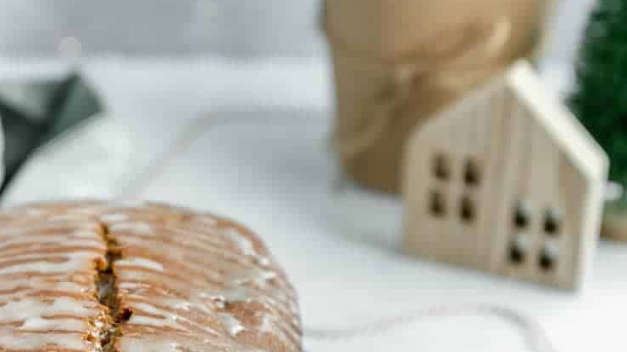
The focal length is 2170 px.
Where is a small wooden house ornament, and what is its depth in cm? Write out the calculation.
Position in the image: (506, 184)
Endpoints: (439, 112), (586, 272)
Size in the image = √((586 - 439)² + (272 - 112)²) = 217 px
Real size ≈ 8.6 cm
Depth = focal length × real size / size in the image = 2170 × 8.6 / 217 = 86.0 cm
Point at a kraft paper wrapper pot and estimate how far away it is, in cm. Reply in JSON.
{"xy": [426, 10], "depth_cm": 87.9}
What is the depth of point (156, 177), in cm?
95.6
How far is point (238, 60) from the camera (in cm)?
106.6
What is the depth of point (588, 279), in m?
0.879
